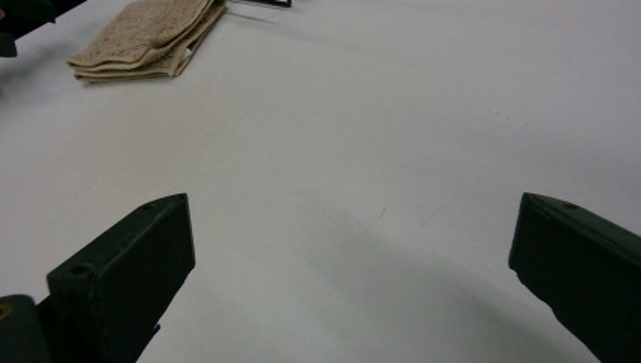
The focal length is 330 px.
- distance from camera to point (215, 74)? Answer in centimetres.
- 26.7 centimetres
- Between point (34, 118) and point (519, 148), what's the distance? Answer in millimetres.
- 401 millimetres
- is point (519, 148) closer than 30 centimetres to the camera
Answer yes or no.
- yes
